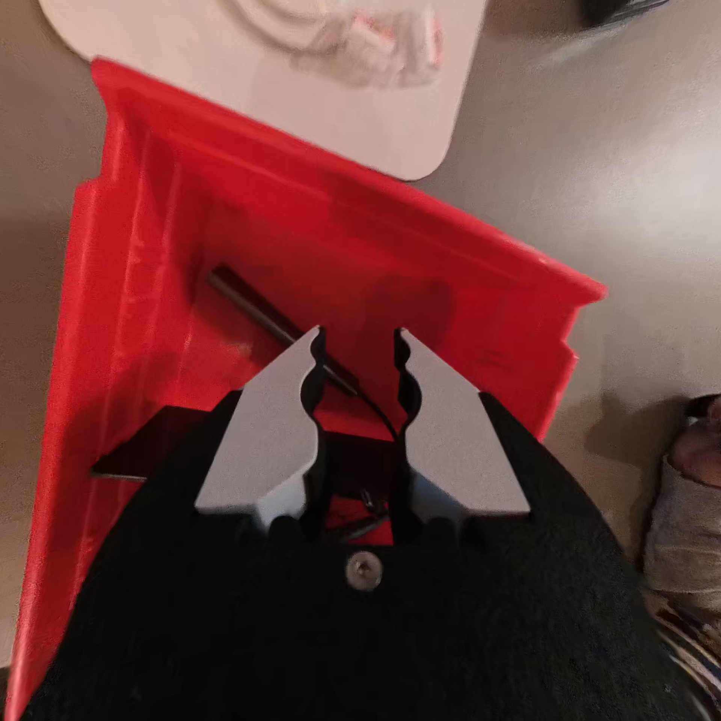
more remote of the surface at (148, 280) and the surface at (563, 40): surface at (563, 40)
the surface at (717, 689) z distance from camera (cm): 31.0
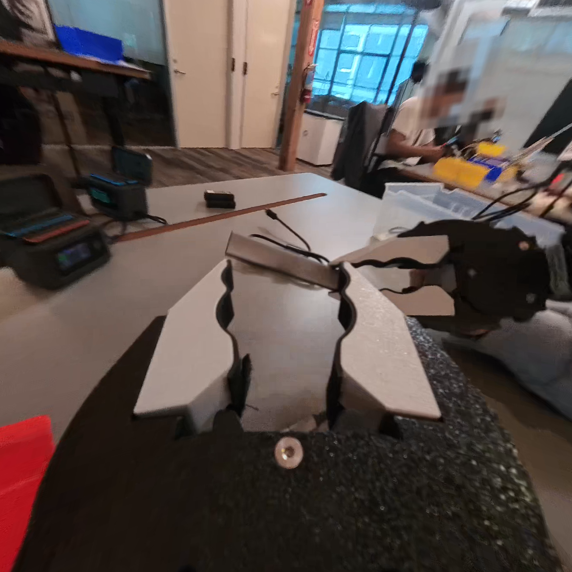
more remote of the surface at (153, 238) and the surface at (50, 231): surface at (153, 238)
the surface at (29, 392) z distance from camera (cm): 16.8
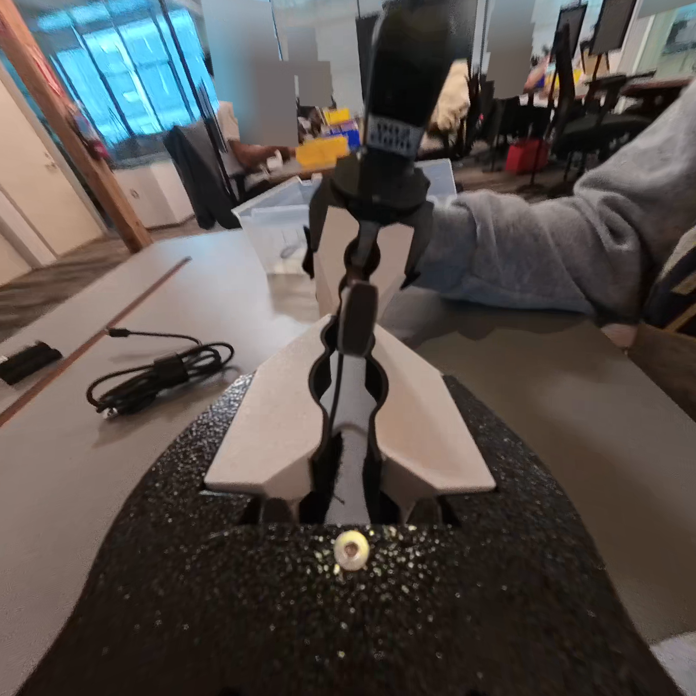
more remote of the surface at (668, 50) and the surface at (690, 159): surface at (668, 50)
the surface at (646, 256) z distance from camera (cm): 26.8
